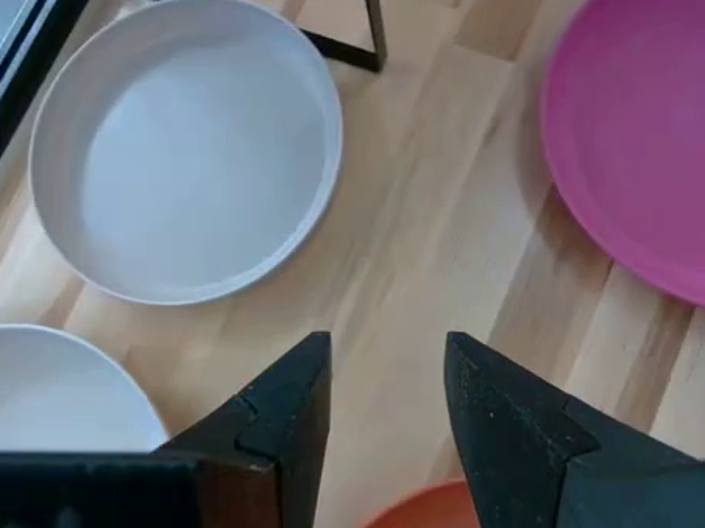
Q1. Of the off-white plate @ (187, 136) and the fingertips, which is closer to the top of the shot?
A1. the off-white plate @ (187, 136)

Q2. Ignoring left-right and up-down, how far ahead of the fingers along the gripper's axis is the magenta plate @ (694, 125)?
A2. 182 millimetres

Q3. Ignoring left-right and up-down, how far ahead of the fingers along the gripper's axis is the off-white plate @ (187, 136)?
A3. 220 millimetres

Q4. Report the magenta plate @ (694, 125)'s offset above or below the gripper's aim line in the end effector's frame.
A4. up 36 millimetres

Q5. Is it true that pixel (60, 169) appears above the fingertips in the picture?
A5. yes

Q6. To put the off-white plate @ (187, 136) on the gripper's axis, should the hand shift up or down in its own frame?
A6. up

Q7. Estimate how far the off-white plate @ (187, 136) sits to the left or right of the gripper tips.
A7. left 110 millimetres

